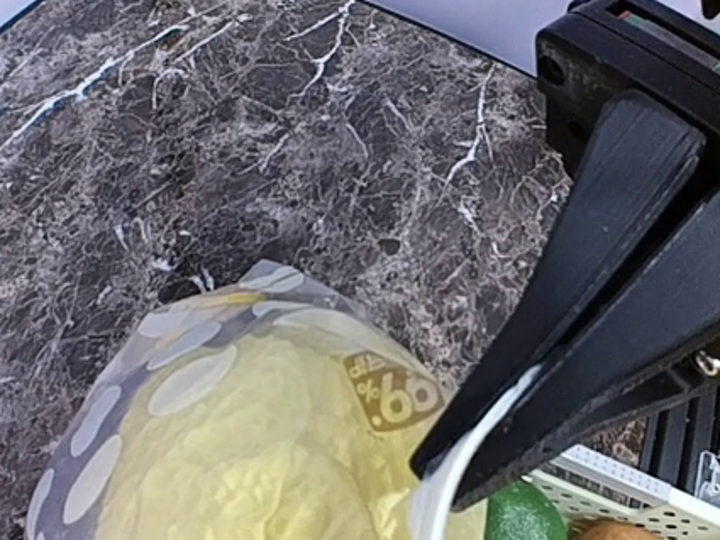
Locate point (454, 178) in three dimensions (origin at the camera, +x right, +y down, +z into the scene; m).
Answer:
(0.081, -0.079, 0.492)

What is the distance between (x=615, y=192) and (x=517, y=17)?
0.613 m

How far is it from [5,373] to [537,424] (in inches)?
14.32

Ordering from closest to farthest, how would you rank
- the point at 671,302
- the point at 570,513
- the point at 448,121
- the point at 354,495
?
1. the point at 671,302
2. the point at 354,495
3. the point at 570,513
4. the point at 448,121

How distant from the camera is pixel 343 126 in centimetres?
49.9

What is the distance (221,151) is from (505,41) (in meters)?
0.385

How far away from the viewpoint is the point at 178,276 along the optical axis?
39.5 cm

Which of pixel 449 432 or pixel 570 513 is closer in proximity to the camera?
pixel 449 432

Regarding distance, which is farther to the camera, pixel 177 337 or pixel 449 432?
pixel 177 337

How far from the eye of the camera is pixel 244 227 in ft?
1.399

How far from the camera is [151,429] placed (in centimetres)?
13.4

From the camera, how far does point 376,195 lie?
466 millimetres

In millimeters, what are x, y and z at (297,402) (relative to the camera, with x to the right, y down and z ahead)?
(-14, 29, 126)

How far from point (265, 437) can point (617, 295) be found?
0.076 metres

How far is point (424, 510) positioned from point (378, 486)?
21 millimetres

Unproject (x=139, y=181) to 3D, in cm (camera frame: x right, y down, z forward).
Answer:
(-17.2, -7.0, 43.1)

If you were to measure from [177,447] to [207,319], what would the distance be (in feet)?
0.290

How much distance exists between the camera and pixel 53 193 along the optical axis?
0.411 m

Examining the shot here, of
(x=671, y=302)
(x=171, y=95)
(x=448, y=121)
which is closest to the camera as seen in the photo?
(x=671, y=302)

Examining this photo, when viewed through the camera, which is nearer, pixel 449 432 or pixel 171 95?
pixel 449 432

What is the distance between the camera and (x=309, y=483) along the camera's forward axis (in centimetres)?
10.7

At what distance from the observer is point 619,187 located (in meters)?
0.090

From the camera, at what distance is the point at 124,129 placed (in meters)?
0.455
